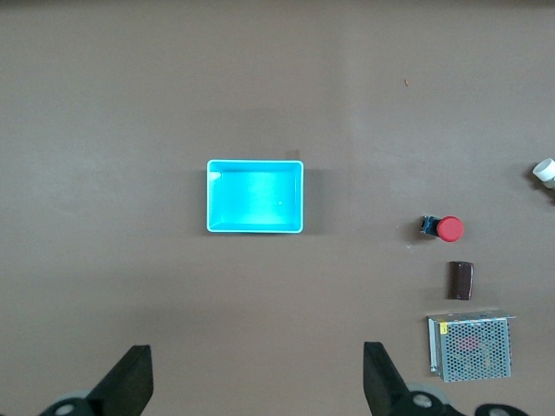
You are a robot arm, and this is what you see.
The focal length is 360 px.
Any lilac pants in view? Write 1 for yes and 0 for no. 0
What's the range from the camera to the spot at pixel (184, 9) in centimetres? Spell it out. sixty centimetres
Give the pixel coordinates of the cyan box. (255, 197)
